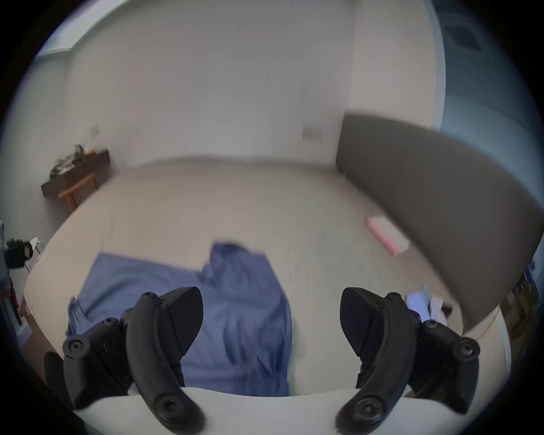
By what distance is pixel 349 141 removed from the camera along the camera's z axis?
1.06m

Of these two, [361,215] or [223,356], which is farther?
[361,215]

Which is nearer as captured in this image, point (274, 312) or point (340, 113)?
point (274, 312)

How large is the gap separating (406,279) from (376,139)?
2.628ft

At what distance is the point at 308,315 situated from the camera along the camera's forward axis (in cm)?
34.2

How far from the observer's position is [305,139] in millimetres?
1239

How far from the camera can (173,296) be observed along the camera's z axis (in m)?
0.07

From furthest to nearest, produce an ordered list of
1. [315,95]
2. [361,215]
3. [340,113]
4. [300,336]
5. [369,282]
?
[340,113] → [315,95] → [361,215] → [369,282] → [300,336]

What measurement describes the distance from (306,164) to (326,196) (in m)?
0.57

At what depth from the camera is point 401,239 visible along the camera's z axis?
22.99 inches

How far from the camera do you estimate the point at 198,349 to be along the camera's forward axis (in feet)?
0.80

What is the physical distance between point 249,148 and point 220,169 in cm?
34.2

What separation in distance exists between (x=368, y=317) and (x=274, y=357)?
1.013 ft

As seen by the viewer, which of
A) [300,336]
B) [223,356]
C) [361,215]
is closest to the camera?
[223,356]

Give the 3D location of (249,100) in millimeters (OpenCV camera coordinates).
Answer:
(-170, -896, 1007)

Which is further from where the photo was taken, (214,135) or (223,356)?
(214,135)

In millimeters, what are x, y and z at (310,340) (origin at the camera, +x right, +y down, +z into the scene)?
(87, 277, 288)

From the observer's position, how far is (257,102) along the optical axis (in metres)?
1.02

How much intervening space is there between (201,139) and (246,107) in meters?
0.45

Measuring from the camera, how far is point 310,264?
1.552 ft

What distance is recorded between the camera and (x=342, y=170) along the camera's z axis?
1204 mm

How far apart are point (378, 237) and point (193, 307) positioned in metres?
0.73

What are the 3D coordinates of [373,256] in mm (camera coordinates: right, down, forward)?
(377, 143, 513)
